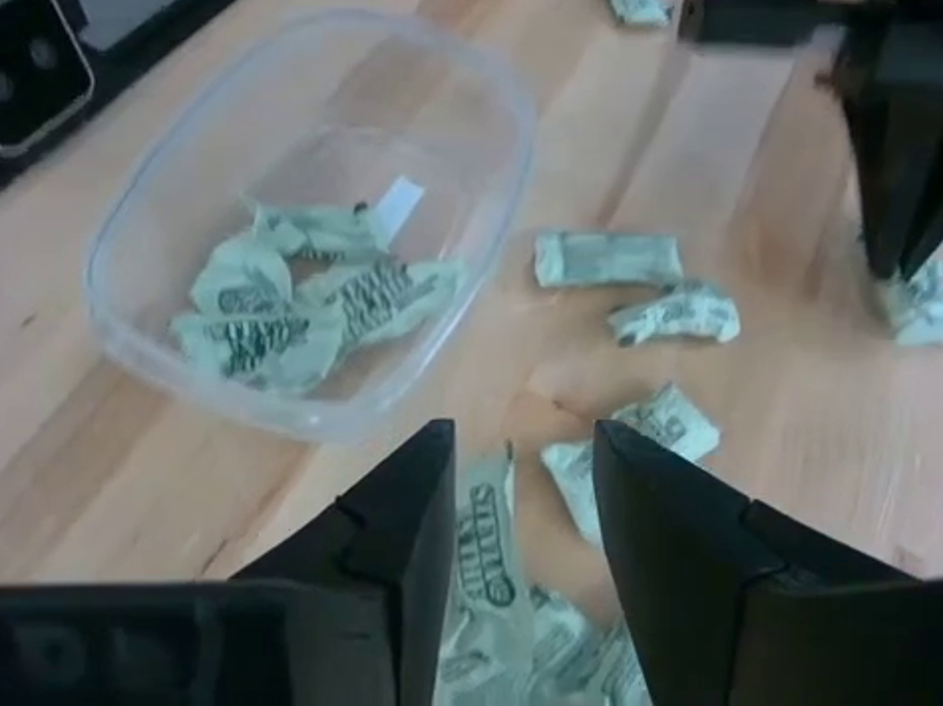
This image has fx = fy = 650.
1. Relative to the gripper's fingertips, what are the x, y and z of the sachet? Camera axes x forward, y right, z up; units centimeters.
(14.1, 16.6, 3.4)
